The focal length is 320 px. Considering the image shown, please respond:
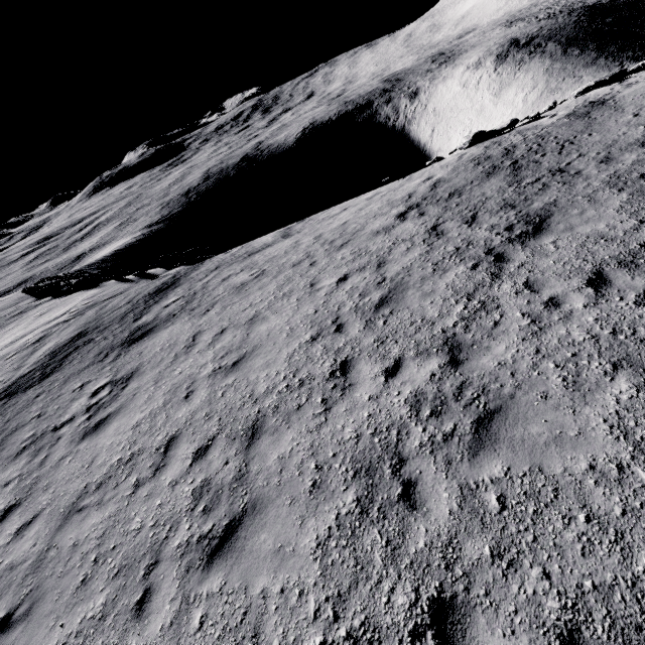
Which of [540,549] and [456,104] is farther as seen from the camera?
[456,104]

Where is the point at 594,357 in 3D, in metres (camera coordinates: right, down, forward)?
(4.14, 0.53, 4.92)

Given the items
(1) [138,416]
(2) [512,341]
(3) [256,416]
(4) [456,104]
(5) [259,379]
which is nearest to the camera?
(2) [512,341]

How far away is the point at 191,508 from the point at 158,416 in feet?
9.94

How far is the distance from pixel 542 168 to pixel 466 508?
35.6ft

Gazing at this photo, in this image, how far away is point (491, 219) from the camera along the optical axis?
906 cm

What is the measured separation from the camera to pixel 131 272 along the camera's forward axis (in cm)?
2188

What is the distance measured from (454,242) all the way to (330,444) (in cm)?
648

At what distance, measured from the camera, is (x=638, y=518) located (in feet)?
11.2

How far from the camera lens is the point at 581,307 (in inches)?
224

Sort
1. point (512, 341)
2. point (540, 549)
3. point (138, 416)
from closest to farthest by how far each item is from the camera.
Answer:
point (540, 549)
point (512, 341)
point (138, 416)

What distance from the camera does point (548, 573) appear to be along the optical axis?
3.34 m

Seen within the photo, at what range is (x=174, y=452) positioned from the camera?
6.71 m

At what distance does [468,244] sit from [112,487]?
9.99m

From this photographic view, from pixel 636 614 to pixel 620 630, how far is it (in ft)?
0.71

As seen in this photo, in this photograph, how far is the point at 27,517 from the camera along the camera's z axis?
6.86 meters

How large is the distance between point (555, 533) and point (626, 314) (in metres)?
3.81

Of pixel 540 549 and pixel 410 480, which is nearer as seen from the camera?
pixel 540 549

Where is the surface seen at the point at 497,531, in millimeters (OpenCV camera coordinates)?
(2038, 2438, 3760)

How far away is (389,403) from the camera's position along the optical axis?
18.5ft

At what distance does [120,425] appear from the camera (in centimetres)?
813

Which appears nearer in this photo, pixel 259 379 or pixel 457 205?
pixel 259 379

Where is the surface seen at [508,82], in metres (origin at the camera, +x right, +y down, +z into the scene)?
(34.94, -45.16, 60.59)
